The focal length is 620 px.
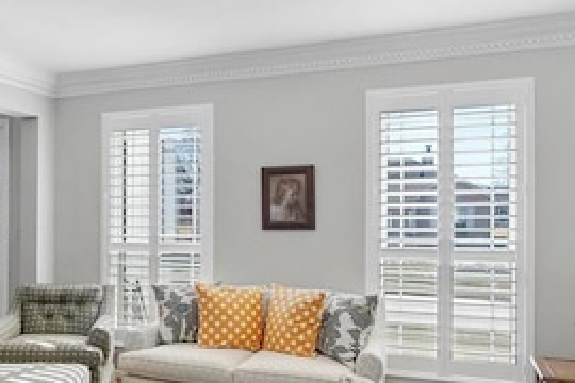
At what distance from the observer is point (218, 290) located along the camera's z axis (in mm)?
4401

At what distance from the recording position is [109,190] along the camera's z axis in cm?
525

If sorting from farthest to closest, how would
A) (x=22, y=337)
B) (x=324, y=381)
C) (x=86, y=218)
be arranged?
(x=86, y=218)
(x=22, y=337)
(x=324, y=381)

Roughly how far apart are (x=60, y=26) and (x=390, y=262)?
281 centimetres

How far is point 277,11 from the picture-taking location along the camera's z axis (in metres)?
4.00

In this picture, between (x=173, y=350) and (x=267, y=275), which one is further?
(x=267, y=275)

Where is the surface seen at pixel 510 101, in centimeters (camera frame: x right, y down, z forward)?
(141, -58, 451)

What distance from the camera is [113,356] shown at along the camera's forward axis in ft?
15.6

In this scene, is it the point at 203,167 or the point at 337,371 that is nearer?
the point at 337,371

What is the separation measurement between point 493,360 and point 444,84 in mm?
1889

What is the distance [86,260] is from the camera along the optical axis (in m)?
5.28

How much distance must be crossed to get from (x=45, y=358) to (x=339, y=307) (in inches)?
80.7

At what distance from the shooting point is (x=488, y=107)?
453cm

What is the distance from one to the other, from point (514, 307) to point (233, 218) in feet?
6.70

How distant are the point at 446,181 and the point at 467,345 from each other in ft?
3.66

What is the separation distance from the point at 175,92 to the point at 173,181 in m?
0.74

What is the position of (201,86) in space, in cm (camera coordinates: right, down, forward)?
(-72, -86, 508)

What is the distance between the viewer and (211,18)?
159 inches

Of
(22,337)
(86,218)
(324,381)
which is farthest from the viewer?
(86,218)

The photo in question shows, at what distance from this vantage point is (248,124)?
4975 mm

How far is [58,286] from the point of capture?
479 centimetres

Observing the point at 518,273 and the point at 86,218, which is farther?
the point at 86,218

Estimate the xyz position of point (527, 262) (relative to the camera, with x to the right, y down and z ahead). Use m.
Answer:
(1.50, 0.48, 4.40)
